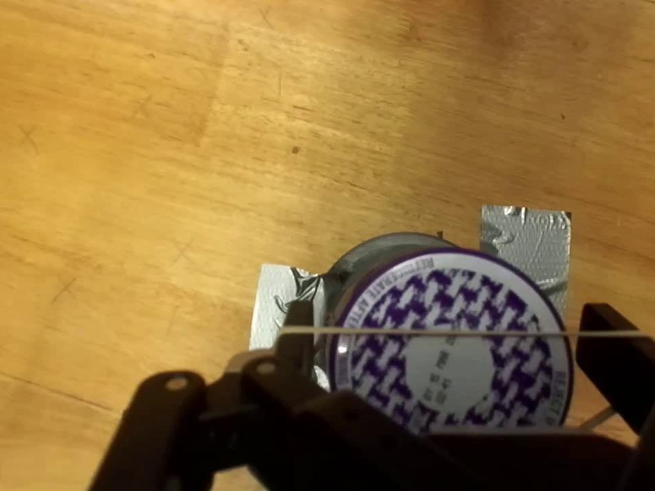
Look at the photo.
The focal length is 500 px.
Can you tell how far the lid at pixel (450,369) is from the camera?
~133 mm

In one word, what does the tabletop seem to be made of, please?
Wood

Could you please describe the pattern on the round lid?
It has a purple and white woven-looking check pattern around a plain pale centre.

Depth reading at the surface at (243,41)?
~284 mm

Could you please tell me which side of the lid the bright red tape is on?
The tape is silver, not red, and there are pieces on both sides.

